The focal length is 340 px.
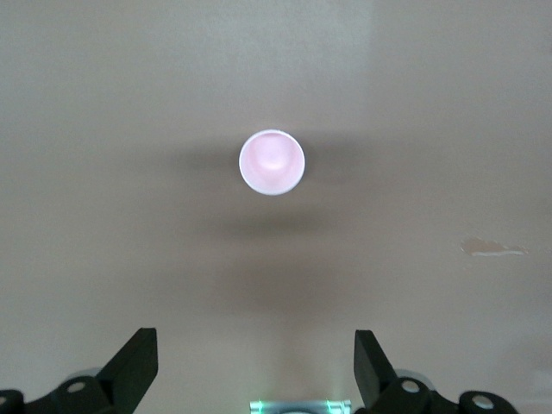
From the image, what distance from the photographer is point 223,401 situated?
25.07 inches

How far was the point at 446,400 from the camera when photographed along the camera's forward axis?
0.106m

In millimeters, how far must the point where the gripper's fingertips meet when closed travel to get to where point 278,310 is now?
413

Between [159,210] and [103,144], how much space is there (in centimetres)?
11.8

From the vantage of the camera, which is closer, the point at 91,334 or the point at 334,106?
the point at 334,106

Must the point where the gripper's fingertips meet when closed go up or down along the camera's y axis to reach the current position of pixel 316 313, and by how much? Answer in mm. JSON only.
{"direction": "down", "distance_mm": 112}

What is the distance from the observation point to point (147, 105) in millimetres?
443

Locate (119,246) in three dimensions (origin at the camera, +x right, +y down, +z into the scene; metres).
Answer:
(-0.247, 0.055, 0.515)

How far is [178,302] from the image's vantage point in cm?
55.4

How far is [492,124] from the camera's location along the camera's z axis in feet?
1.507

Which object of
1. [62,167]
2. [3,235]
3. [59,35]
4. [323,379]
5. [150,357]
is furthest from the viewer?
[323,379]

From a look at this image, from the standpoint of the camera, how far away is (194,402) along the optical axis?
63.6cm

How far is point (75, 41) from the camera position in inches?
16.32

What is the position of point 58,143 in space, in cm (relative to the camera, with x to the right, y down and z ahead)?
(-30.5, -9.3, 45.8)

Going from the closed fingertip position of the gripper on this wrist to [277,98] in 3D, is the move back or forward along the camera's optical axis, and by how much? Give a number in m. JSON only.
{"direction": "forward", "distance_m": 0.279}

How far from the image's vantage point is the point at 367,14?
1.343ft

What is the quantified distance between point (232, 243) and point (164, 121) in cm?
20.2

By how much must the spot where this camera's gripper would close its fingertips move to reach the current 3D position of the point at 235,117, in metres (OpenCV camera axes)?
(-0.049, -0.188, 0.287)

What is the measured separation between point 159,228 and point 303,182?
0.228m

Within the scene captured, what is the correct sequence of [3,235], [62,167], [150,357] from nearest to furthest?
[150,357] → [62,167] → [3,235]

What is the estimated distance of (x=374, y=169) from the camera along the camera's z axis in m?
0.479

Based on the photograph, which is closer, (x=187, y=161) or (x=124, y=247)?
(x=187, y=161)

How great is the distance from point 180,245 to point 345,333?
0.319 metres

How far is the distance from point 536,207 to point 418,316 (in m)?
0.249

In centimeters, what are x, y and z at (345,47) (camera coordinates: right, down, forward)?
(8.5, -20.7, 42.2)

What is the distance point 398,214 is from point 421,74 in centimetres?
19.7

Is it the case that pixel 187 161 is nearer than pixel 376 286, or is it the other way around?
pixel 187 161
